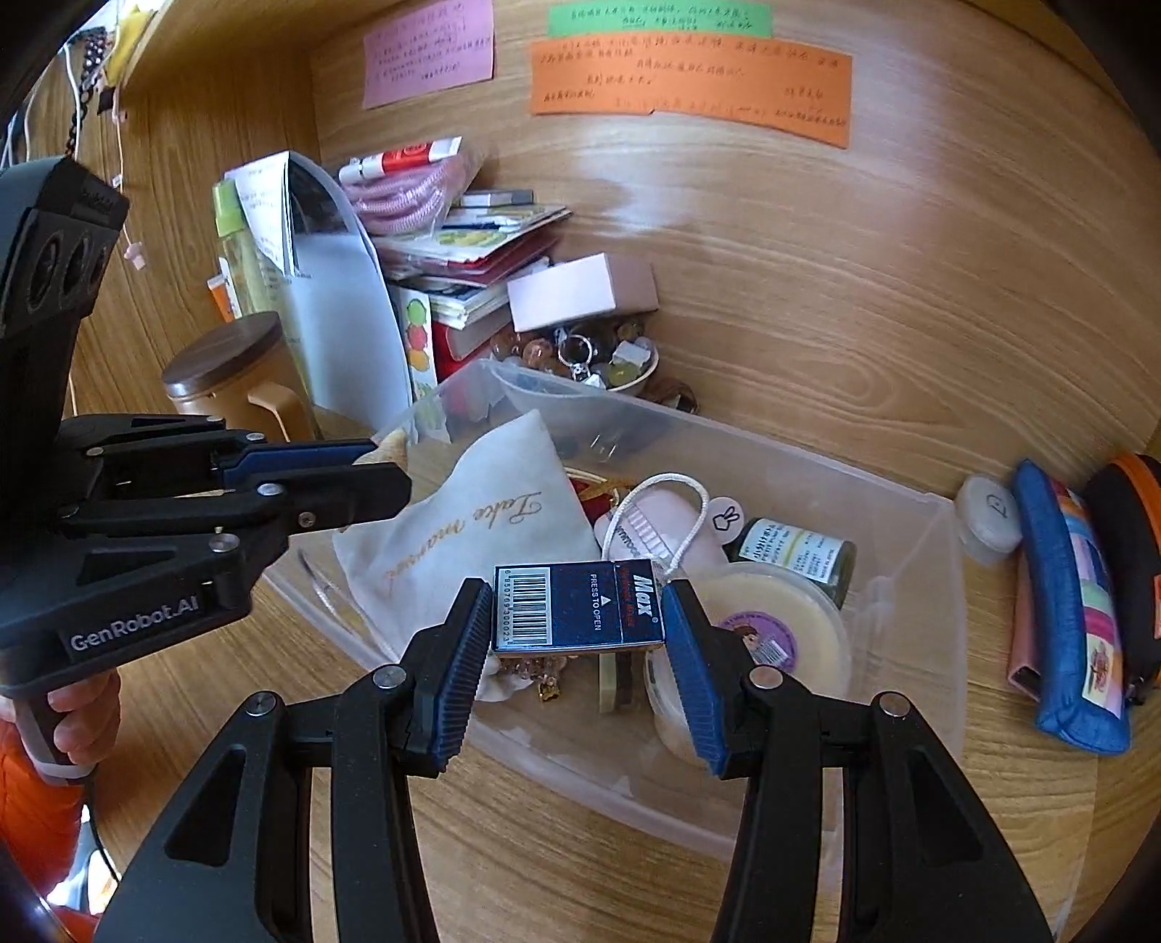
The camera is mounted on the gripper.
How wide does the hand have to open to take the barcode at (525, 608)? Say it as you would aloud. Fourteen millimetres
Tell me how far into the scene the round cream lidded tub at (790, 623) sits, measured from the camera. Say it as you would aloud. One hundred twenty-nine millimetres
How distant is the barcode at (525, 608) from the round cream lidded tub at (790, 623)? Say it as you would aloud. Eighty-five millimetres
